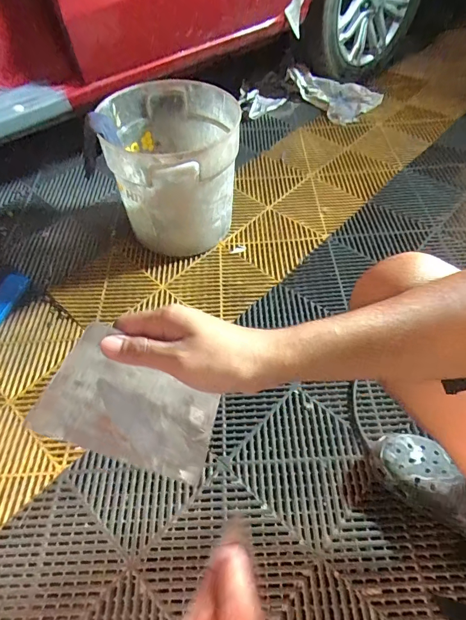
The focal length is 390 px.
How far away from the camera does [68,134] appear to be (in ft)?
3.557

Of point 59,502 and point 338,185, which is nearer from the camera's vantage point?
point 59,502

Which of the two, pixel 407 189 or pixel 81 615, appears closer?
pixel 81 615

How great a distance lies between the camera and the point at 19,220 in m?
1.019

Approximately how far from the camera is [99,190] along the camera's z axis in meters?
1.060

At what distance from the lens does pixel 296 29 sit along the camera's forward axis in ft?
3.424

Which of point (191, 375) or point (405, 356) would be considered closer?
point (191, 375)

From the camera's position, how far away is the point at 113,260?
3.042 feet

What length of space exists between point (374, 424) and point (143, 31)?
148.0cm

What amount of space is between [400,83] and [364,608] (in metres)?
1.500

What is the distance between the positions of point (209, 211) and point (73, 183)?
46.6cm

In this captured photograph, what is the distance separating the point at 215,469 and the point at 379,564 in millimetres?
277

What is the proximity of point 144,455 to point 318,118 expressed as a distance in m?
1.233

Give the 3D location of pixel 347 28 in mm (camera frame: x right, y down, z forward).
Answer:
(307, -754, 1044)

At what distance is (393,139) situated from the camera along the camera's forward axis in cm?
117.8

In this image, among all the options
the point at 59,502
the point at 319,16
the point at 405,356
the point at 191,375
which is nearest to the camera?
the point at 191,375

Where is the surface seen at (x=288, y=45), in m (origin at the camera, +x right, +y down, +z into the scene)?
(0.155, -0.744, 1.095)

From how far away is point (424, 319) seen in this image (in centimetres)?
29.6

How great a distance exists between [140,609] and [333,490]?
33.1 centimetres

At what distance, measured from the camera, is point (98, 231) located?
3.204ft

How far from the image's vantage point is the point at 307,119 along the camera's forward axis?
126.8cm

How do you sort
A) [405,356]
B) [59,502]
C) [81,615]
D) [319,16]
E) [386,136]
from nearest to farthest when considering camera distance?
[405,356], [81,615], [59,502], [319,16], [386,136]

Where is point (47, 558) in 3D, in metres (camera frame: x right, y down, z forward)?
(-0.278, 0.372, 0.584)
